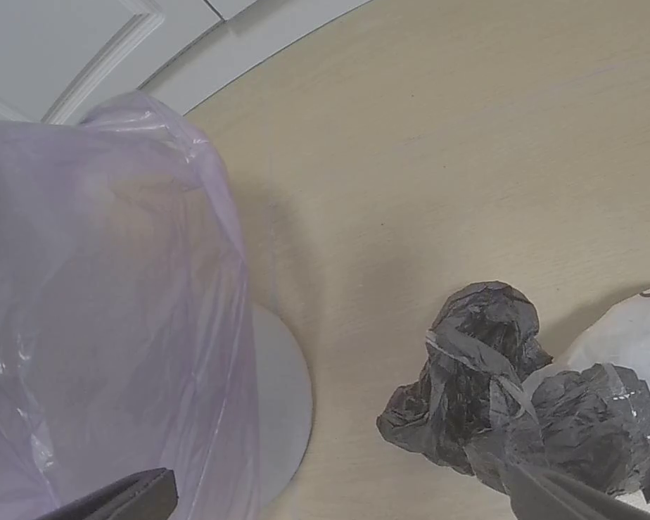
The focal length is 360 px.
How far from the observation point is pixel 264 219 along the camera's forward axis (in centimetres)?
36.1

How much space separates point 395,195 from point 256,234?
145mm

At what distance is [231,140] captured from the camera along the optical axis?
1.462 ft

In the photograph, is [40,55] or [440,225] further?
[40,55]

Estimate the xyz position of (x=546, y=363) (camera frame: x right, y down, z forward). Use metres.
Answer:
(0.120, 0.054, 0.173)

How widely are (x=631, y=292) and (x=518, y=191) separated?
10.3cm

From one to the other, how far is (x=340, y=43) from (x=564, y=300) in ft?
1.248

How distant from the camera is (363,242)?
29.2 centimetres

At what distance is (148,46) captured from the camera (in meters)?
0.423

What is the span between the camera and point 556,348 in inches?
7.60

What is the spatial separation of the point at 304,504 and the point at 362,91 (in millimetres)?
379

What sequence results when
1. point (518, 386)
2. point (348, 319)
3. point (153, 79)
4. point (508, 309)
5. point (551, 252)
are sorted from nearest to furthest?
point (518, 386), point (508, 309), point (551, 252), point (348, 319), point (153, 79)

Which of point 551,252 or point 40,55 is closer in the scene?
point 551,252

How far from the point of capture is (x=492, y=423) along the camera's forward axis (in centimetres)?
14.9

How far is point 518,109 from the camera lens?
0.865 ft

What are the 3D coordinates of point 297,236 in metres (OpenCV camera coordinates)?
(-0.025, -0.021, 0.331)

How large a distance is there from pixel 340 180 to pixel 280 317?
13.4 cm

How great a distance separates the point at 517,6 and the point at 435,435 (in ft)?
1.305

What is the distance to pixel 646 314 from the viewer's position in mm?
133

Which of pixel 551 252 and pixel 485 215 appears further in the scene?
pixel 485 215

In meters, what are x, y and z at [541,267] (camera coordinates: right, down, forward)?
(0.140, 0.003, 0.215)

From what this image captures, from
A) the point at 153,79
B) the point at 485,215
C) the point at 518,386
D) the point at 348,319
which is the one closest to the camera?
the point at 518,386

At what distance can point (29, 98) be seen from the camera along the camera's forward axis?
1.439 ft
